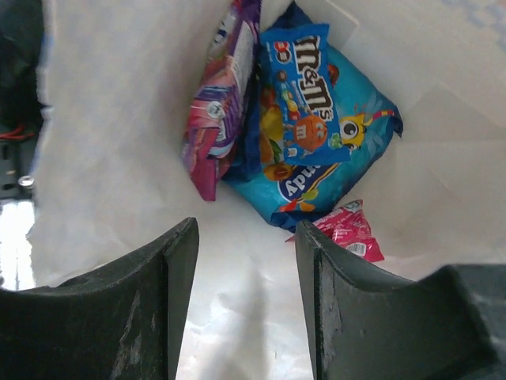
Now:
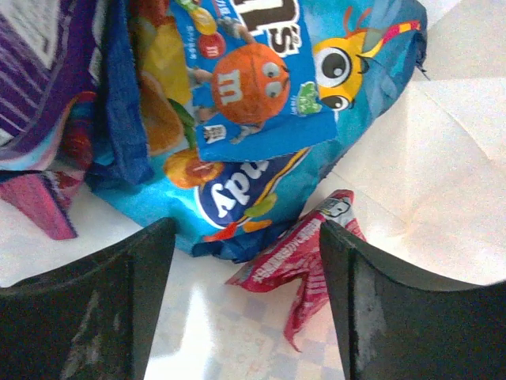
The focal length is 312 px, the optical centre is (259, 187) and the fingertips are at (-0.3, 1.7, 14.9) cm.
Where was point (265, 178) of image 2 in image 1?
[313, 178]
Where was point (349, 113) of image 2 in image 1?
[357, 152]
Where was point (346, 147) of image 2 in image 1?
[357, 172]
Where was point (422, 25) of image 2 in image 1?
[395, 113]
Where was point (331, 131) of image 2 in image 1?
[346, 157]
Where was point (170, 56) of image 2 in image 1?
[271, 121]
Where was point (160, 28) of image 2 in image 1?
[269, 109]
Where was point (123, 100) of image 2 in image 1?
[252, 136]
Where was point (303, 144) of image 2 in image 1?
[333, 161]
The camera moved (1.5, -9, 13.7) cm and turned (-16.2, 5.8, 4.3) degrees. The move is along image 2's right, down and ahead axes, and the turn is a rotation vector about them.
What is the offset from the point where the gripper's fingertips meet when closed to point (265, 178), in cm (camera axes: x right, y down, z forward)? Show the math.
Same point in image 1: (313, 178)
Lens distortion: small
Without the rotation = (313, 178) rotated by (16.2, -5.8, -4.3) degrees = (278, 84)
Shift in y = 84 - 178 = -94 px
Pixels from centre = 84 - 187 = -103 px
Depth = (focal length * move down - pixels from centre * move ahead) / shift = (312 * (-9) - (-103) * 13.7) / (-94) = (-2808 - (-1411.1)) / (-94) = -1396.9 / (-94) = 14.9 cm
Right of the camera = (x - centre x) * depth / focal length = (265 - 259) * 14.9 / 312 = 0.3 cm
Down from the camera = (y - centre y) * depth / focal length = (178 - 187) * 14.9 / 312 = -0.4 cm
From the fingertips = (right, down, depth) - fingertips = (0.3, -0.4, 14.9) - (-0.3, 1.7, 14.9) = (0.6, -2.1, 0.0) cm
Between the fingers? no
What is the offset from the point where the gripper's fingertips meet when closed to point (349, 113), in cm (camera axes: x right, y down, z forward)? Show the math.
Same point in image 1: (357, 152)
Lens distortion: small
Without the rotation = (357, 152) rotated by (16.2, -5.8, -4.3) degrees = (323, 53)
Shift in y = 53 - 113 = -60 px
Pixels from centre = 53 - 187 = -134 px
Depth = (focal length * move down - pixels from centre * move ahead) / shift = (312 * (-9) - (-134) * 13.7) / (-60) = (-2808 - (-1835.8)) / (-60) = -972.2 / (-60) = 16.2 cm
Right of the camera = (x - centre x) * depth / focal length = (349 - 259) * 16.2 / 312 = 4.7 cm
Down from the camera = (y - centre y) * depth / focal length = (113 - 187) * 16.2 / 312 = -3.8 cm
From the fingertips = (right, down, depth) - fingertips = (4.7, -3.8, 16.2) - (-0.3, 1.7, 14.9) = (5.0, -5.5, 1.3) cm
Between the fingers? no
